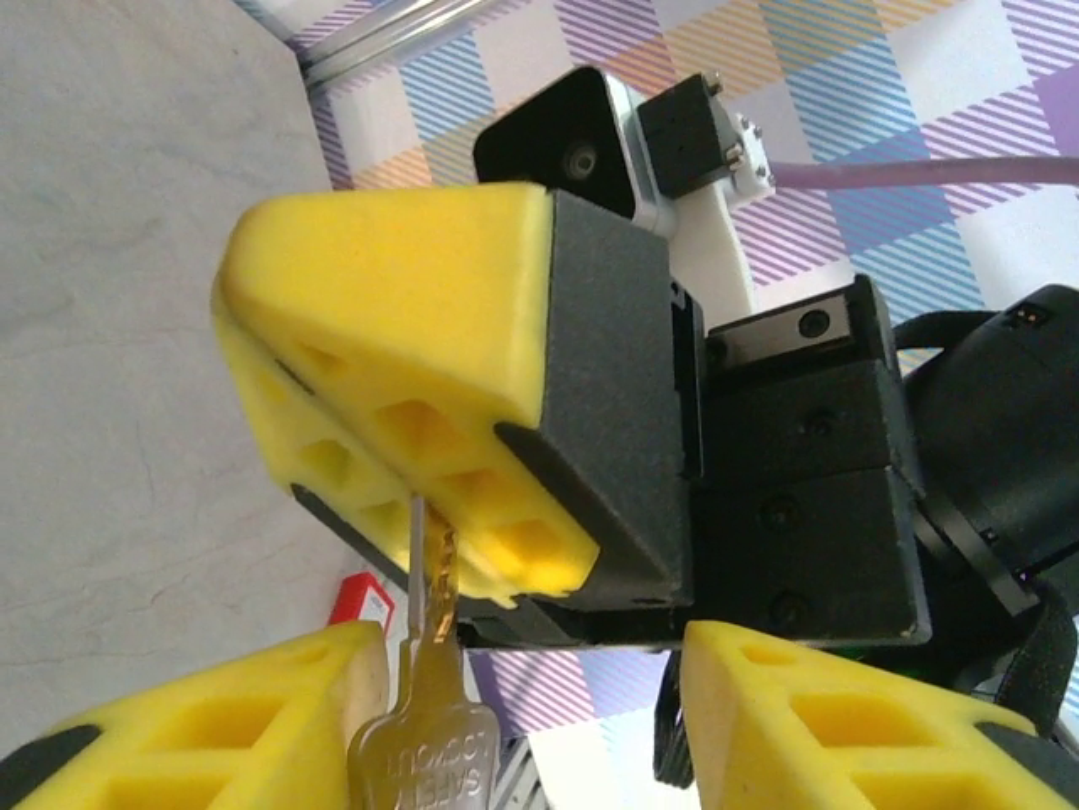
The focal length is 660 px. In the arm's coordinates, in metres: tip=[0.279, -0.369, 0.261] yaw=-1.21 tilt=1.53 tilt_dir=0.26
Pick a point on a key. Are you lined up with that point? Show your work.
Key: at (424, 746)
Going straight down, the gripper lands at: (535, 657)
Gap right in the picture: about -0.005 m
Gap up in the picture: about -0.012 m
Picture right, in the arm's axes = (cos(yaw), sin(yaw)) = (cos(-1.21), sin(-1.21)) = (0.353, -0.936)
Picture up, in the arm's axes = (-sin(yaw), cos(yaw)) = (0.936, 0.353)
Move = gap right * picture right + gap up * picture up = -0.005 * (0.353, -0.936) + (-0.012) * (0.936, 0.353) = (-0.013, 0.000) m
New position = tip + move = (0.279, -0.369) + (-0.013, 0.000) = (0.266, -0.369) m
Length of the move = sqrt((-0.013)^2 + 0.000^2) = 0.013 m
Lined up (within 0.02 m)? 0.013 < 0.02, so yes
